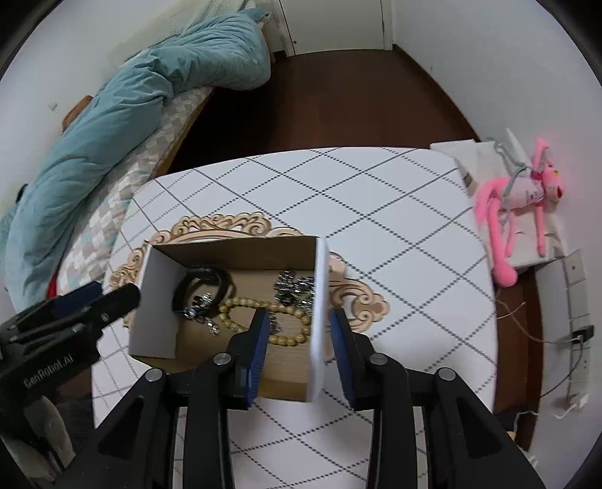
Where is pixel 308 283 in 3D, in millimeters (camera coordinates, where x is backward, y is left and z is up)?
(-228, -9, -27)

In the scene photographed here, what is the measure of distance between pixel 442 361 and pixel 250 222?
266 mm

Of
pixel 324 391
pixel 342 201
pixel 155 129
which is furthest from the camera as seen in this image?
pixel 155 129

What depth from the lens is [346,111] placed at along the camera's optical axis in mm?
1001

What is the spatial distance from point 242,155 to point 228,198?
0.826 m

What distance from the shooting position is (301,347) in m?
0.210

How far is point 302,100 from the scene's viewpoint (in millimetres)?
1107

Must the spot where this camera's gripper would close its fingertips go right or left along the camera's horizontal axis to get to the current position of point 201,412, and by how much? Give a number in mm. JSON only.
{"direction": "left", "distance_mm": 30}

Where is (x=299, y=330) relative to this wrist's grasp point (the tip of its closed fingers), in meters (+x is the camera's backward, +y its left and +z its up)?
(-0.087, 0.001, -0.035)

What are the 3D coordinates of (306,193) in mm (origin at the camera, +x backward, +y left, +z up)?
(-279, -9, 77)

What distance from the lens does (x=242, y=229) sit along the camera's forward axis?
0.912 feet

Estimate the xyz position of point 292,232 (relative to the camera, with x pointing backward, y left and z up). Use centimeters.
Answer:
(-26.2, 0.8, 2.7)

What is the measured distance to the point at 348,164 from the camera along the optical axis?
286 mm

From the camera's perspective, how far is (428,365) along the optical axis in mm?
179

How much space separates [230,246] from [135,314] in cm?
12.1

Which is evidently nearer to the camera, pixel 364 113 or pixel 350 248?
pixel 350 248

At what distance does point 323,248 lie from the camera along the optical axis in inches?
6.68

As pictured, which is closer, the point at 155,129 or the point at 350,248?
the point at 350,248

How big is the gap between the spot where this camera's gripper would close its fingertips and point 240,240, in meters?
0.092

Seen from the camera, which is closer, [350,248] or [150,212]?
[350,248]

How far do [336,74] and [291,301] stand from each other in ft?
5.300

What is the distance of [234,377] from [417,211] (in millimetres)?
250

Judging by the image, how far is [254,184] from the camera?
303mm

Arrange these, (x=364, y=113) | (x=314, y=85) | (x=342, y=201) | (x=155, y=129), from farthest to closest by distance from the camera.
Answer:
(x=314, y=85) > (x=364, y=113) > (x=155, y=129) > (x=342, y=201)

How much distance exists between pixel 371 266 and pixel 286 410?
0.170 m

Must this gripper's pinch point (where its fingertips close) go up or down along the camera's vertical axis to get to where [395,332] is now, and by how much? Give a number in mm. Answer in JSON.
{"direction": "down", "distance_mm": 37}

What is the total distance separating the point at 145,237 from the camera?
0.315 meters
